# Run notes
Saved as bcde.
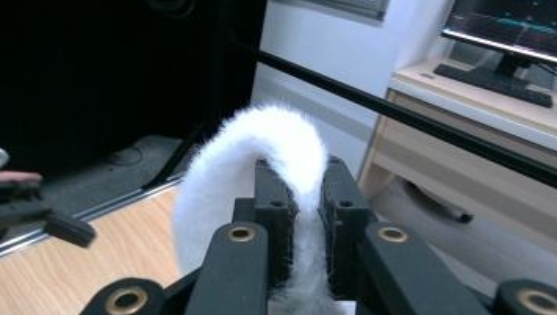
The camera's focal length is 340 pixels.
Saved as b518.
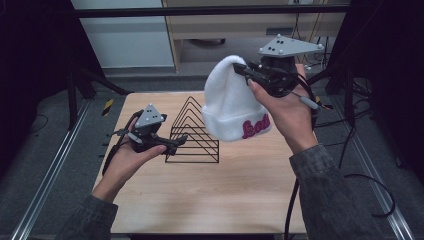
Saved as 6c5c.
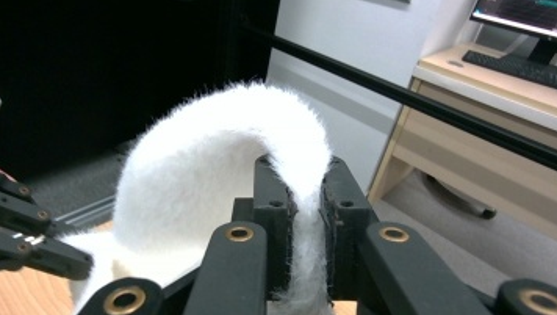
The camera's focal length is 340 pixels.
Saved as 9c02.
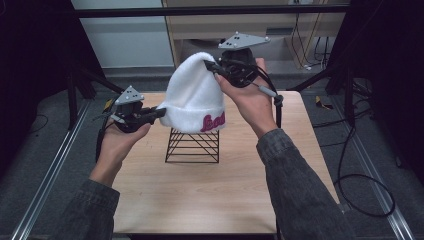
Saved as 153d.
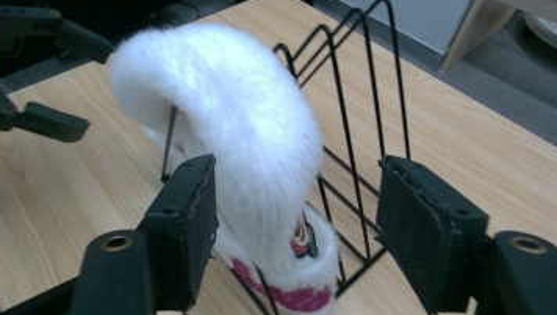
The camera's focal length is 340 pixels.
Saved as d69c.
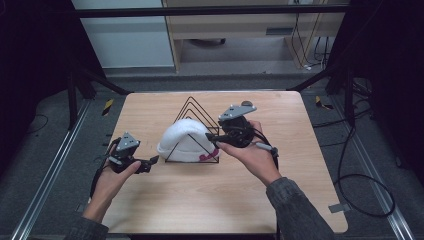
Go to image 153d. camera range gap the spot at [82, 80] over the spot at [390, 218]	0.3 m
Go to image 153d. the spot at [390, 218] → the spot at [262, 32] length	0.5 m
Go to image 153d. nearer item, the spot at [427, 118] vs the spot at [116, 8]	The spot at [427, 118]
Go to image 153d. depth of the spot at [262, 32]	0.5 m
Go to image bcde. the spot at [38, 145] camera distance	1.4 m
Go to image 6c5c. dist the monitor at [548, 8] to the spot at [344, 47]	0.7 m
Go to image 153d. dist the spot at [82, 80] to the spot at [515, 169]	0.5 m
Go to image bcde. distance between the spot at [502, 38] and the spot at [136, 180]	1.8 m
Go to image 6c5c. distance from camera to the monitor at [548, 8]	1.3 m
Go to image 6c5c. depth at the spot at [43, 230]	0.2 m
